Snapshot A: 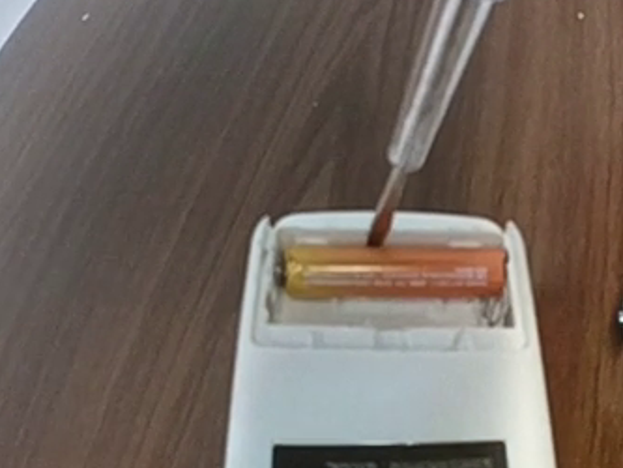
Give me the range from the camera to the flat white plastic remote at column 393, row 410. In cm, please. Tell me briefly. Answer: 9.6 cm or so.
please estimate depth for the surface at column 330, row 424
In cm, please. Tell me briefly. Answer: The depth is 9.6 cm.
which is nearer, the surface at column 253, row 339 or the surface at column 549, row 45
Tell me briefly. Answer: That would be the surface at column 253, row 339.
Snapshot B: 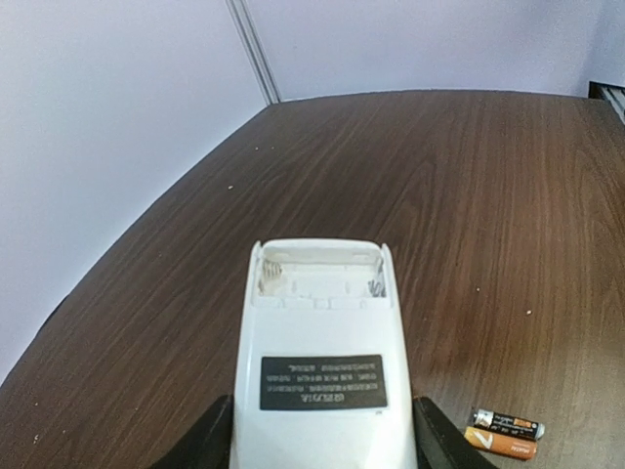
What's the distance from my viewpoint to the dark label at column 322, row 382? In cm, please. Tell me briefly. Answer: About 9.0 cm.
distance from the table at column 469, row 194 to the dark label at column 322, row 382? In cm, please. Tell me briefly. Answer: Estimated: 26.9 cm.
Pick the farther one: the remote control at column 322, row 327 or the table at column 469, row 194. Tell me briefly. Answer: The table lies farther out.
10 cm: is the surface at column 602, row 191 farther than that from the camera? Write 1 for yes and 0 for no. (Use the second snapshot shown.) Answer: 1
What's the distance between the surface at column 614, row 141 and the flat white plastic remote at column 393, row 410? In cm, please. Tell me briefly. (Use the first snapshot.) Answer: Close to 9.5 cm.
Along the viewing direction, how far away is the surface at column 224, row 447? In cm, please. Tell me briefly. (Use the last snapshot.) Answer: I'd say 7.5 cm.
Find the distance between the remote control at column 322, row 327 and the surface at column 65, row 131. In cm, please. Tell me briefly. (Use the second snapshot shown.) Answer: That's roughly 51.7 cm.
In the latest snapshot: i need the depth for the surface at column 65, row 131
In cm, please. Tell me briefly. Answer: Looks like 37.8 cm.
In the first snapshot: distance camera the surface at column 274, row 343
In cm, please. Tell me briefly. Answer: It's 10.6 cm away.
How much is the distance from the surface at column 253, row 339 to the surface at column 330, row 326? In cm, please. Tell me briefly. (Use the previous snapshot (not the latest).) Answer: Around 1.4 cm, point to point.
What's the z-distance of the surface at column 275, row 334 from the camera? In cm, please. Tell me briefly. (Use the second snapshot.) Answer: I'd estimate 10.0 cm.
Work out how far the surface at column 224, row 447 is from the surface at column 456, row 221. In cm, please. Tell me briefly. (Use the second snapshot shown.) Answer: Close to 26.3 cm.
